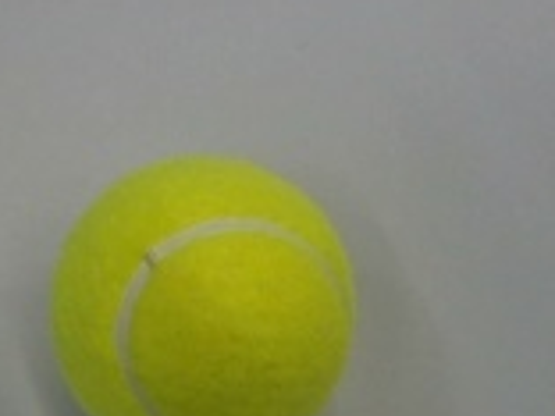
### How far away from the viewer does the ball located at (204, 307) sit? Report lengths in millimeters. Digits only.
140

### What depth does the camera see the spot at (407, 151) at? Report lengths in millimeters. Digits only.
234

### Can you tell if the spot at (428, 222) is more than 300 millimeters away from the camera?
Nope

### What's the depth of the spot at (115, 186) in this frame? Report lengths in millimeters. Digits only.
161

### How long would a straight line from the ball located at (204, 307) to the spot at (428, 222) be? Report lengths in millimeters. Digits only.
102

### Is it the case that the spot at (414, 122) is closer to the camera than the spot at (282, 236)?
Nope

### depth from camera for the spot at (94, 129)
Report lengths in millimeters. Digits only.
229

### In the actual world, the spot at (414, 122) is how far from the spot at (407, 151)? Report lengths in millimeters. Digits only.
11

